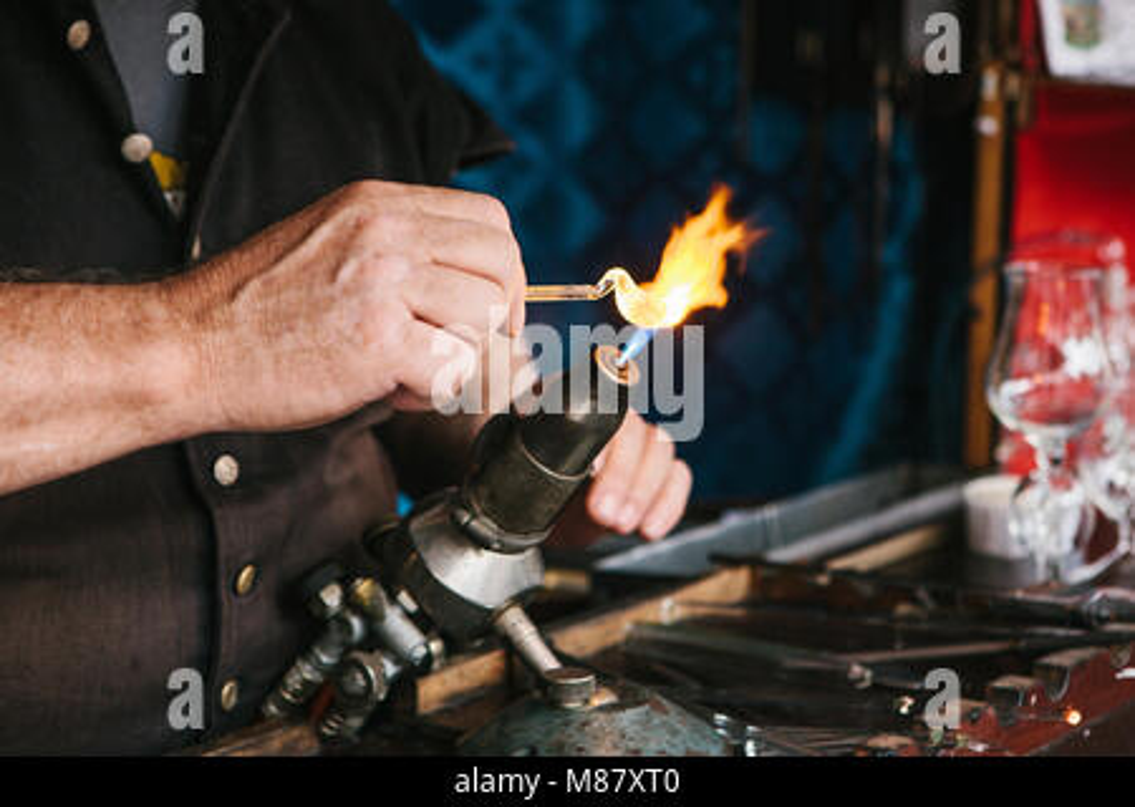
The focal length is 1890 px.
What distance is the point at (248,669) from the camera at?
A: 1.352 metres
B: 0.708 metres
B
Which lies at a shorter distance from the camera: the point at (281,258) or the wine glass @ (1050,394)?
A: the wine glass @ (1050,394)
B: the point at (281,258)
B
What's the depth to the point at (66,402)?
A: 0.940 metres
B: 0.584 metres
B
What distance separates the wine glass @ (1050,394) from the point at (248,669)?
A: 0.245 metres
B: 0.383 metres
B
